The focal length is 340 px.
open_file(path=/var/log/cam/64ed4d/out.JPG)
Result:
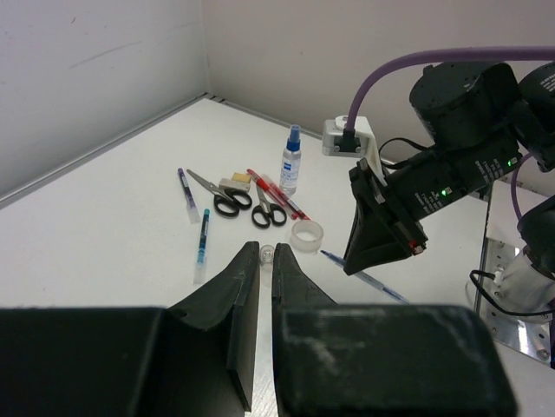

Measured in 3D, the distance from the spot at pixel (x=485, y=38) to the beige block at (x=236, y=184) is 51.4 cm.
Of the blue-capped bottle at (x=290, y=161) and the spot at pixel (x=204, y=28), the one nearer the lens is the blue-capped bottle at (x=290, y=161).
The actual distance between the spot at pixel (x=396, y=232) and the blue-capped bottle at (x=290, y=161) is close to 27.5 cm.
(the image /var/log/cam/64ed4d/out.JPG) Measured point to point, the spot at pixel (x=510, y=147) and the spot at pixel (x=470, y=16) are 44.3 cm apart.
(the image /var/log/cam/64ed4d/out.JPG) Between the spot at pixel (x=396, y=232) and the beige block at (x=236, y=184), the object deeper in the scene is the beige block at (x=236, y=184).
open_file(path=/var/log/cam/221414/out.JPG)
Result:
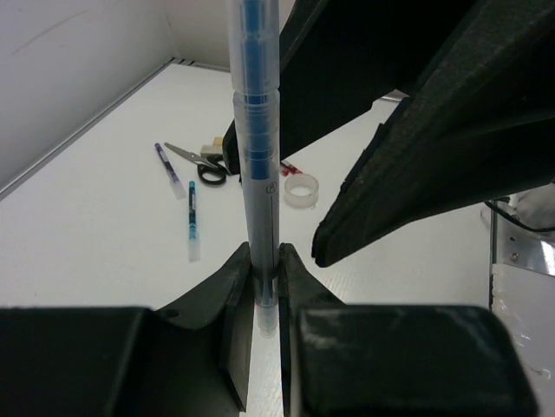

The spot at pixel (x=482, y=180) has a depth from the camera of 9.0 cm.
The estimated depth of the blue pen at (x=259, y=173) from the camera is 8.4 cm.
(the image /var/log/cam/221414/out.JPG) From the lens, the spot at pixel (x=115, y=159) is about 57.3 cm away.
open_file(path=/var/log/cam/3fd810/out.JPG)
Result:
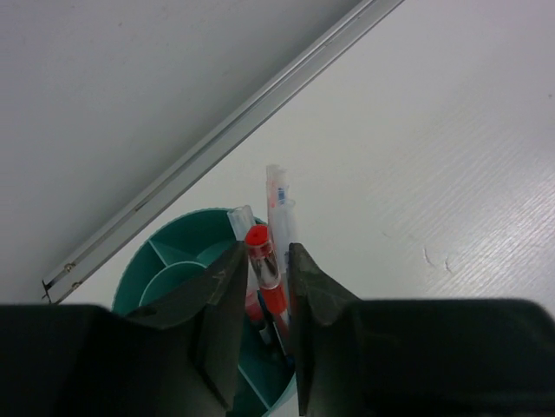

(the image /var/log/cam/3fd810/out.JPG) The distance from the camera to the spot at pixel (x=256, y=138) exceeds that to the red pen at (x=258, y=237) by 19.8 cm.
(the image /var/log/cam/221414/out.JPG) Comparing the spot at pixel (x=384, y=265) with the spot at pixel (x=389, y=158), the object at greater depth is the spot at pixel (x=384, y=265).
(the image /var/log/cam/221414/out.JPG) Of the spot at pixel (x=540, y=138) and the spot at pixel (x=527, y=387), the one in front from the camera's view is the spot at pixel (x=527, y=387).
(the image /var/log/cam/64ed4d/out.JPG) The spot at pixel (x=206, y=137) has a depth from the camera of 73.2 cm.
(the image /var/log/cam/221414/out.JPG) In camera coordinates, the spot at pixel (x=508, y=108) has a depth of 7.3 cm.
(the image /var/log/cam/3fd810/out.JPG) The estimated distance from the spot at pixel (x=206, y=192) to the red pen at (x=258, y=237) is 21.0 cm.
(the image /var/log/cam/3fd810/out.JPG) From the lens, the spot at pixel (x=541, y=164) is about 27.9 cm away.
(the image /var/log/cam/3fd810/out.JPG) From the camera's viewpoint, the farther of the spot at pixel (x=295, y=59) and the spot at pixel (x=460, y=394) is the spot at pixel (x=295, y=59).
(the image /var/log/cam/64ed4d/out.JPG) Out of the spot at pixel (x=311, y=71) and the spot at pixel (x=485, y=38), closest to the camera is the spot at pixel (x=485, y=38).
